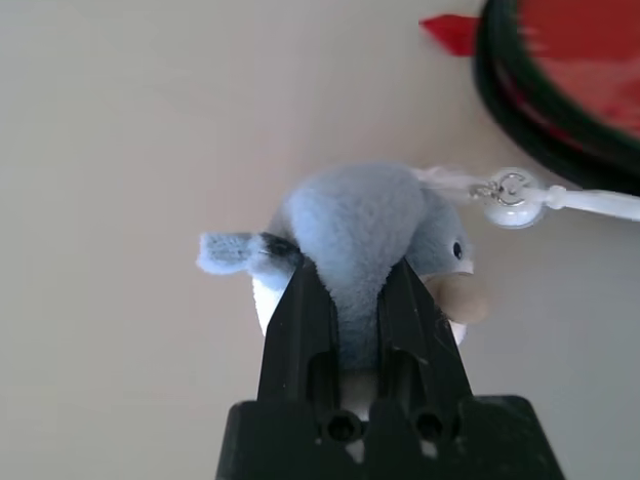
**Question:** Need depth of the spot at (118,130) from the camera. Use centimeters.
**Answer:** approximately 23.9 cm

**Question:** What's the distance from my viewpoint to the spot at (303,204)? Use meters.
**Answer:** approximately 0.121 m

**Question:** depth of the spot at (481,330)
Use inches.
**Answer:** approximately 6.3 in

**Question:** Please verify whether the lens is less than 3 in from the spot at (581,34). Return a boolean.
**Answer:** false

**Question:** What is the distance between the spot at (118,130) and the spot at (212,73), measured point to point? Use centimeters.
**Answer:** approximately 6.6 cm

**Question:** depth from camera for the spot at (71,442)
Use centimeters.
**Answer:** approximately 16.9 cm

